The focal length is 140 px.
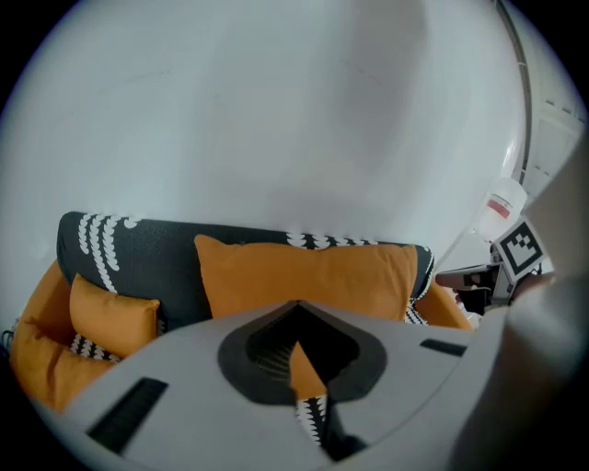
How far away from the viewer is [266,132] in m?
0.194

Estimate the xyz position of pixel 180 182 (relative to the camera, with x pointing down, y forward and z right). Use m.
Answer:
(-0.099, 0.207, -0.209)

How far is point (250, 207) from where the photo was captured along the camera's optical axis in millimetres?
269

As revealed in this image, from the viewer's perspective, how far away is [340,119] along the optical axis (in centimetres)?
19.4

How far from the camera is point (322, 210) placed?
0.306 meters

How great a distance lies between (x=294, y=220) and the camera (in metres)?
0.307

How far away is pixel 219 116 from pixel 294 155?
0.463 feet

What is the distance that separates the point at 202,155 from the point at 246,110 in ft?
0.341

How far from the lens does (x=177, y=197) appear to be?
0.220 meters

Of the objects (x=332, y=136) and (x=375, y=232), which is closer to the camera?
(x=332, y=136)

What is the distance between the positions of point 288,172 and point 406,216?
15.68 inches

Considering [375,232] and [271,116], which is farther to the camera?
[375,232]

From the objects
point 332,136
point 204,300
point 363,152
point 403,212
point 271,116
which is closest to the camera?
point 271,116

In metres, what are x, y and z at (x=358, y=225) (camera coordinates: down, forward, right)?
(-0.027, 0.356, 0.176)

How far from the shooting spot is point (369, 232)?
0.378m

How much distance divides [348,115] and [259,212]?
0.819 ft

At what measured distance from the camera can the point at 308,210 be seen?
0.300 metres
